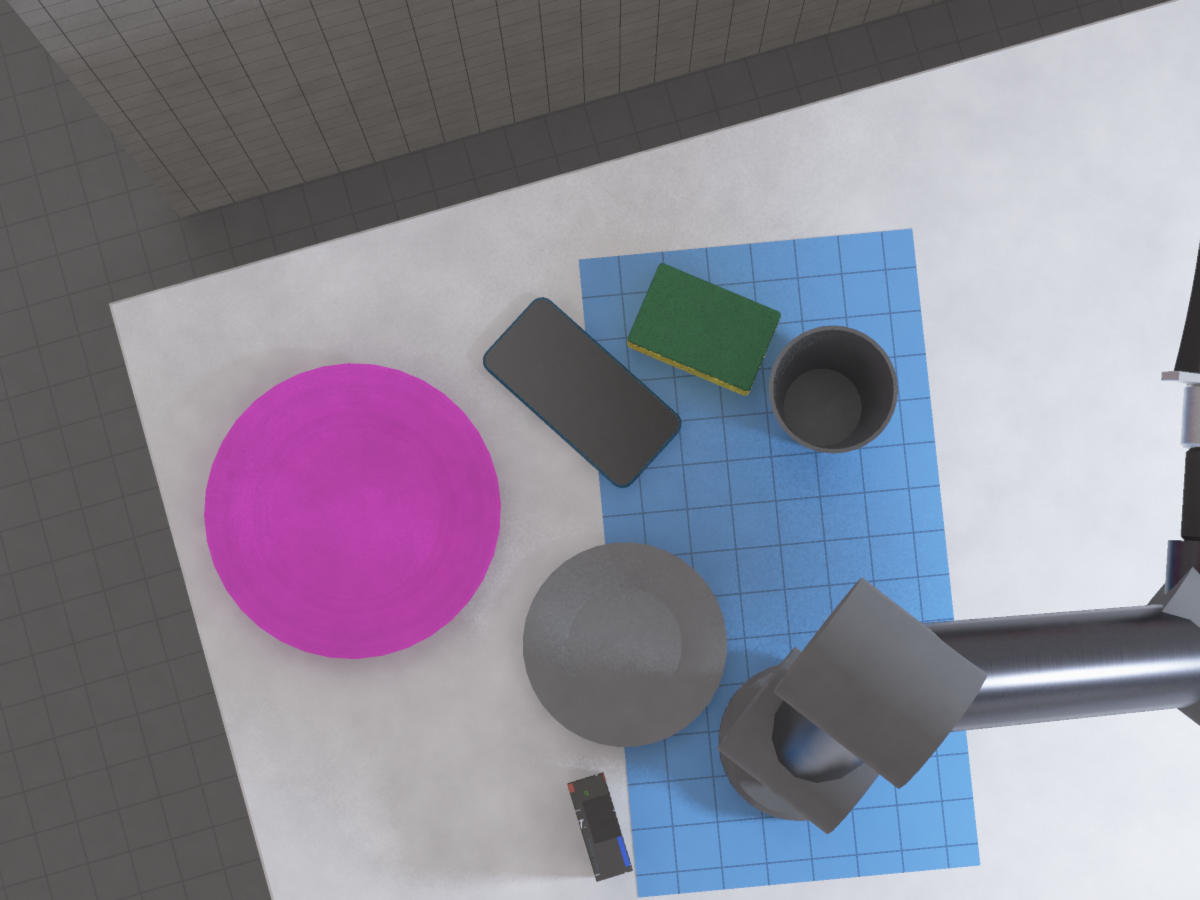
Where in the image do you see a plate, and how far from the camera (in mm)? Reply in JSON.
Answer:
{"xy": [352, 511], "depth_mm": 2048}

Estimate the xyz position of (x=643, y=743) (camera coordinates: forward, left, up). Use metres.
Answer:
(2.018, -0.032, -0.213)

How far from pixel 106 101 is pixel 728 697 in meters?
0.798

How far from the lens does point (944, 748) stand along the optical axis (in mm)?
2030

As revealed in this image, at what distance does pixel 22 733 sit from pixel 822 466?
1125 mm

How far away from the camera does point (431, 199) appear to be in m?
2.900

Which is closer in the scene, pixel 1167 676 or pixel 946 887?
pixel 1167 676

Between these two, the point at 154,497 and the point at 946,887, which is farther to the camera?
the point at 154,497

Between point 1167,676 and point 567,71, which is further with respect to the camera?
point 567,71

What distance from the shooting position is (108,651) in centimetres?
285.0

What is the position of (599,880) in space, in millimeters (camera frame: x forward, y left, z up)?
(1941, 0, -300)

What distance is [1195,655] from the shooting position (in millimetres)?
1742

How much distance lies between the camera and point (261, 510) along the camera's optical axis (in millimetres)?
2046

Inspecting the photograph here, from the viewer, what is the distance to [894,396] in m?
1.952

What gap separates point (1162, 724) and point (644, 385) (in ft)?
1.485

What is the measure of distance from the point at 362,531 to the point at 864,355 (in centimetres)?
39.0

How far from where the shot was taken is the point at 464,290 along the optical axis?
207.0 centimetres

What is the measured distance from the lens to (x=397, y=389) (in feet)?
6.701

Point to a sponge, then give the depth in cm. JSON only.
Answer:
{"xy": [703, 329], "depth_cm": 203.1}
